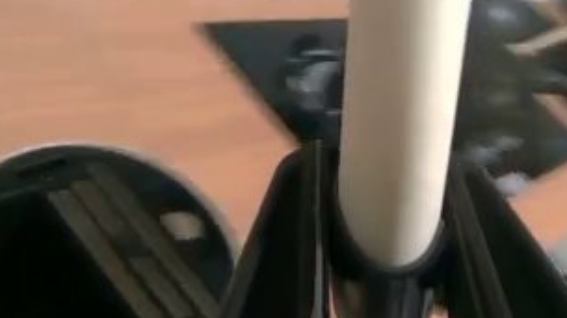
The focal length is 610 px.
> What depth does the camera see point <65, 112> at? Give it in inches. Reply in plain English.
The depth of point <65, 112> is 24.4 in.
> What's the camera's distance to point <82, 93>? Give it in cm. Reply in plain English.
Along the camera's viewing axis, point <82, 93> is 64.8 cm out.
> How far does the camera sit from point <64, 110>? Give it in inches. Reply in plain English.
Point <64, 110> lies at roughly 24.3 in from the camera.
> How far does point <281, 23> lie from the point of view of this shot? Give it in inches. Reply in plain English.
The distance from the camera to point <281, 23> is 34.3 in.
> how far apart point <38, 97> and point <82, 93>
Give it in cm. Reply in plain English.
The vector from point <38, 97> to point <82, 93> has a length of 4.7 cm.
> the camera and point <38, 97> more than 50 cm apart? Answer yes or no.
Yes
